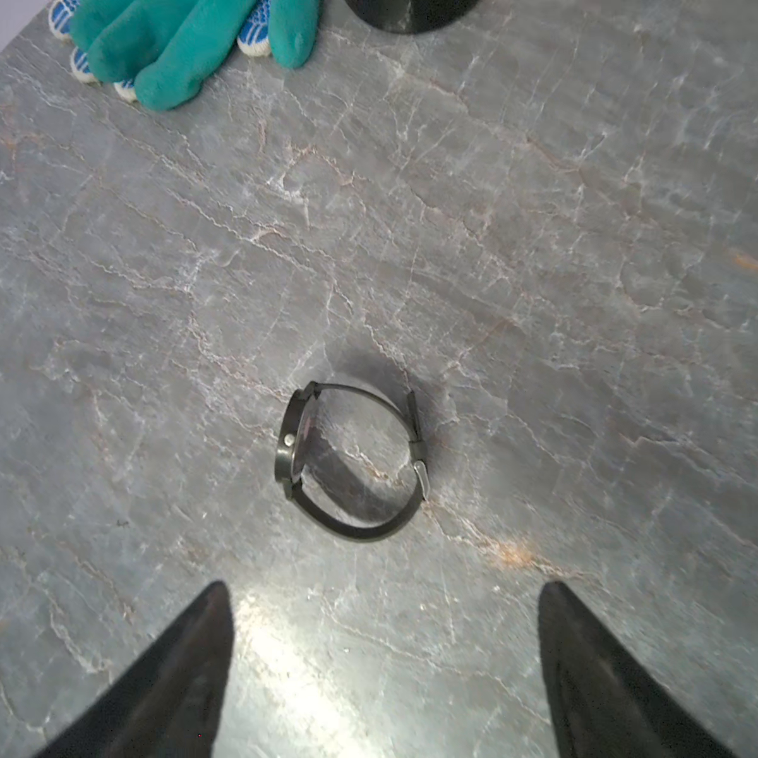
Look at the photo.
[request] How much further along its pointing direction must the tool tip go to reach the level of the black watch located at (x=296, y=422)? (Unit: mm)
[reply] 86 millimeters
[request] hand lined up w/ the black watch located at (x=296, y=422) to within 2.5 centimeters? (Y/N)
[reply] N
